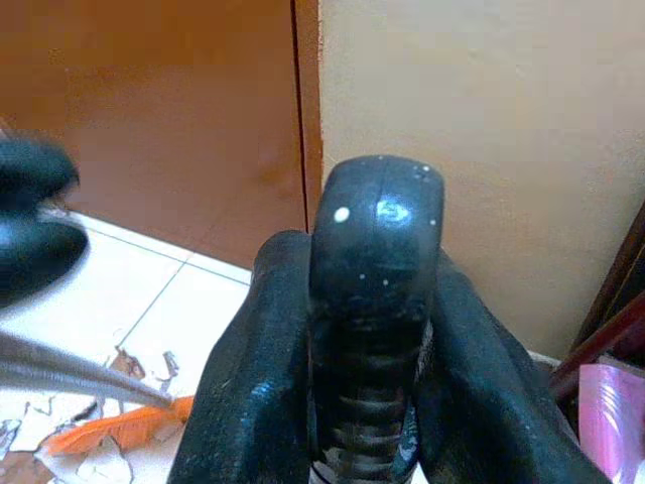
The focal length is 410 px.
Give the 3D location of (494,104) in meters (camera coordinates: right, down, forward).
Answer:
(0.202, -0.154, 0.472)

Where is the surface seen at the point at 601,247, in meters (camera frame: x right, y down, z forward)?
(0.385, 0.017, 0.554)

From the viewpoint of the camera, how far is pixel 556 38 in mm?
402

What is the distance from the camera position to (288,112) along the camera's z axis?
615 mm

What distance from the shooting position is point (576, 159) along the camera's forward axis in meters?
0.481

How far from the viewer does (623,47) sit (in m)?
0.386

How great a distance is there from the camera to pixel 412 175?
6.3 centimetres

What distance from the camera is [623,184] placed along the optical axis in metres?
0.480

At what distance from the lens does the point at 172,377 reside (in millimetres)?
873

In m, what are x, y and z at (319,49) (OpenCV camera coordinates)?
(-0.003, -0.237, 0.516)

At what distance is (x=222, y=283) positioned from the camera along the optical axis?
1.039m

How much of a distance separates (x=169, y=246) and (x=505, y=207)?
820 millimetres

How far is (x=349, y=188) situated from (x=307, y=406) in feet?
0.116

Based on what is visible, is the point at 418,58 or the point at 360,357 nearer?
the point at 360,357

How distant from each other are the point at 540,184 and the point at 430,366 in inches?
21.15

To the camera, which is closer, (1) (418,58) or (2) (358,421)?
(2) (358,421)

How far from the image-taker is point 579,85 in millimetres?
423

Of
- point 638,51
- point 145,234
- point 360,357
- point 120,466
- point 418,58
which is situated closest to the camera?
point 360,357

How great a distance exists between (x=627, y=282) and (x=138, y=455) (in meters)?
0.868

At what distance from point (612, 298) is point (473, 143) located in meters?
0.308

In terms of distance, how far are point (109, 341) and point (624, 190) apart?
104.0cm

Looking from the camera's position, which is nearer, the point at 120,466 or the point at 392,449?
the point at 392,449

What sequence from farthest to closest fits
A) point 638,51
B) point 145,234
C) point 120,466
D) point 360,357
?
point 145,234, point 120,466, point 638,51, point 360,357
